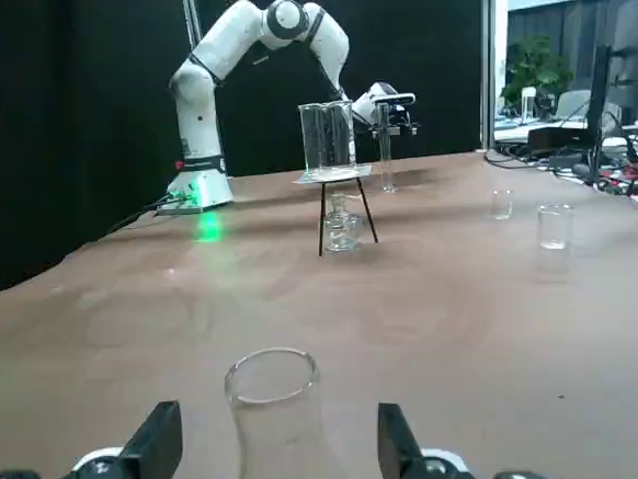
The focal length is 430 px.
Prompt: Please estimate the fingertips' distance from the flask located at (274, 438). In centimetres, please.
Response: 3.6

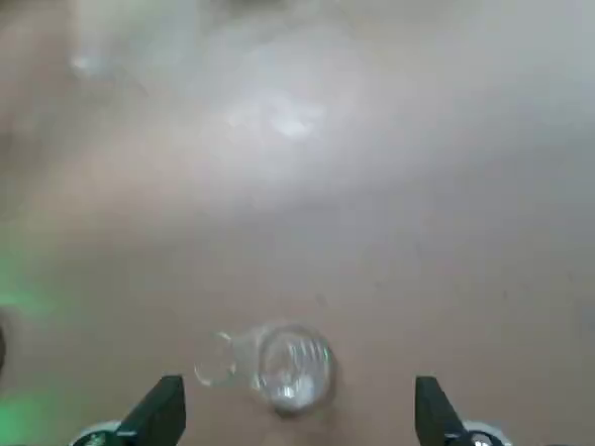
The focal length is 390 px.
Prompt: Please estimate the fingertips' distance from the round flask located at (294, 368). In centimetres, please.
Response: 25.2

